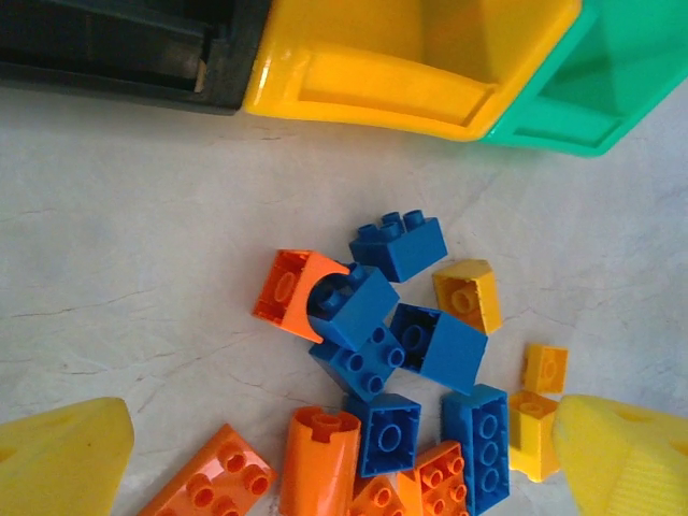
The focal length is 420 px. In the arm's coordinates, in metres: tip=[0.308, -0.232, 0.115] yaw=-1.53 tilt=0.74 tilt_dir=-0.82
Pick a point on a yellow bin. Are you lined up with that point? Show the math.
Yellow bin: pixel (447, 42)
Spot straight below the gripper: (207, 346)
Offset right in the image ≈ 0.109 m
Offset up in the image ≈ 0.142 m
Image right, in the arm's axes = (cos(yaw), sin(yaw)) = (cos(-1.53), sin(-1.53)) = (0.041, -0.999)
Image up, in the arm's axes = (-sin(yaw), cos(yaw)) = (0.999, 0.041)
Move = offset right × image right + offset up × image up = 0.109 × (0.041, -0.999) + 0.142 × (0.999, 0.041) = (0.146, -0.103) m
Goal = tip + move = (0.308, -0.232) + (0.146, -0.103) = (0.454, -0.335) m
Length of the move = √(0.146² + (-0.103)²) = 0.179 m
Lined up (within 0.02 m)? 0.179 ≥ 0.02, so no
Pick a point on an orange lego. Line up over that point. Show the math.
Orange lego: pixel (223, 481)
Spot straight below the gripper: (207, 346)
Offset right in the image ≈ 0.003 m
Offset up in the image ≈ -0.053 m
Image right, in the arm's axes = (cos(yaw), sin(yaw)) = (cos(-1.53), sin(-1.53)) = (0.041, -0.999)
Image up, in the arm's axes = (-sin(yaw), cos(yaw)) = (0.999, 0.041)
Move = offset right × image right + offset up × image up = 0.003 × (0.041, -0.999) + (-0.053) × (0.999, 0.041) = (-0.053, -0.005) m
Goal = tip + move = (0.308, -0.232) + (-0.053, -0.005) = (0.255, -0.237) m
Length of the move = √((-0.053)² + (-0.005)²) = 0.053 m
Lined up before moving (within 0.02 m)? 0.053 ≥ 0.02, so no
